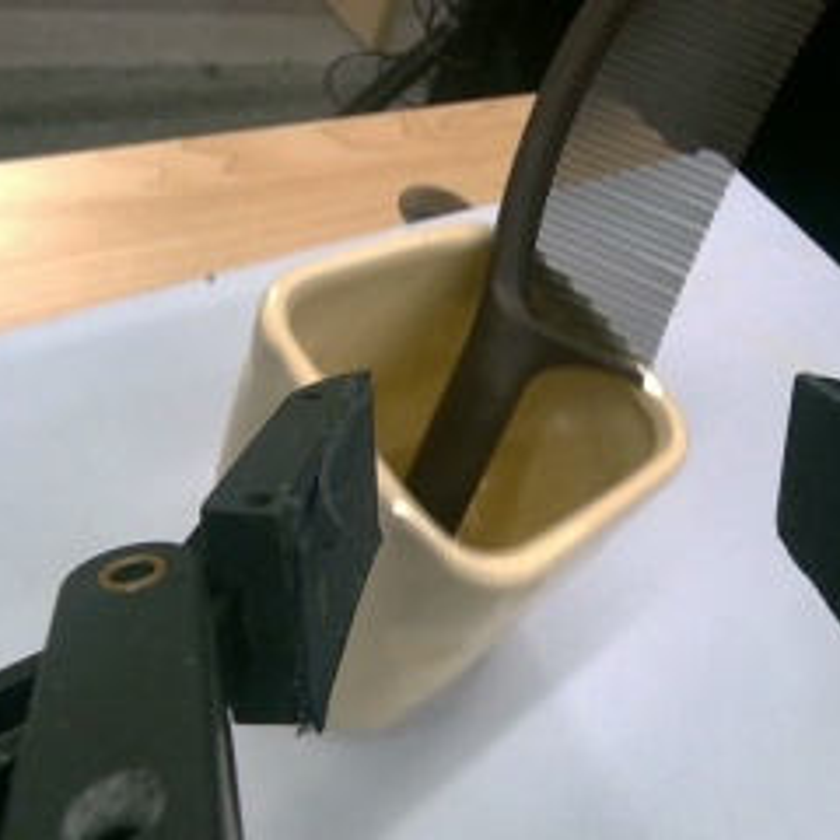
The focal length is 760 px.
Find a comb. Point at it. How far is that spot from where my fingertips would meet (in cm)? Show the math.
Where the fingertips would meet: at (572, 433), depth: about 11.2 cm
Comb: at (666, 71), depth: about 16.6 cm
Ahead = object depth - fingertip depth = 16.6 - 11.2 = 5.4 cm
Right of the fingertips: about 2.6 cm
Down from the fingertips: about -7.9 cm
Distance = sqrt(ahead^2 + right^2 + down^2) = sqrt(5.4^2 + 2.6^2 + (-7.9)^2) = 9.9 cm
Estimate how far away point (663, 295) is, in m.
0.185
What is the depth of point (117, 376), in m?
0.257
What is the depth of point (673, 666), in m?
0.275
